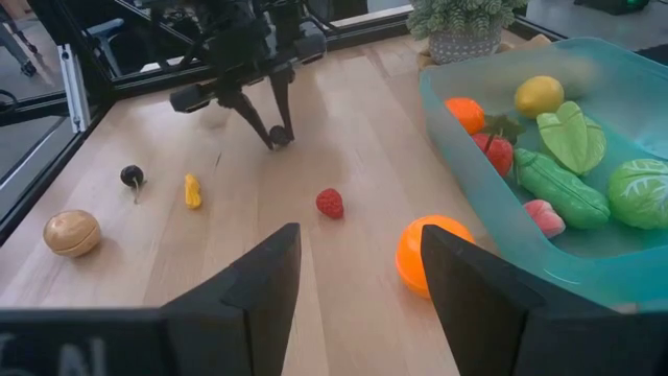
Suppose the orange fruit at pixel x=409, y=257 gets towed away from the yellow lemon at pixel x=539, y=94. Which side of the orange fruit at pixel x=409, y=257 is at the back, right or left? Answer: right
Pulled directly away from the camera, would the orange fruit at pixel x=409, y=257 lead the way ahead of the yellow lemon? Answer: no
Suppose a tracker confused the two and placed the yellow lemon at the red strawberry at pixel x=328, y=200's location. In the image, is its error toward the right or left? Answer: left
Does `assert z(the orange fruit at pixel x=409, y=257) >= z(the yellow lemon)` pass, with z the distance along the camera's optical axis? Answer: no
